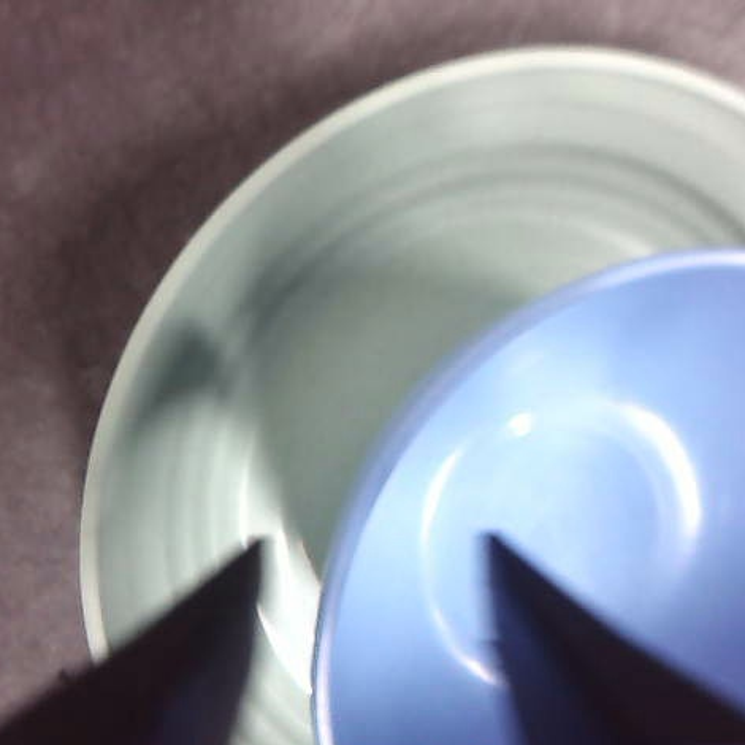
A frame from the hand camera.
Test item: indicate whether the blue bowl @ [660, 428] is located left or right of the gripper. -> right
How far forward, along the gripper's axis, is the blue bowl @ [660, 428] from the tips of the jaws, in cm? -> 5.1
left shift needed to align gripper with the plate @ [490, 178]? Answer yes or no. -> No
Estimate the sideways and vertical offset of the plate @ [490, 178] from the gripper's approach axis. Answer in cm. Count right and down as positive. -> (2.5, -5.7)
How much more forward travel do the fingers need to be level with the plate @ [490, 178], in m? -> 0.065
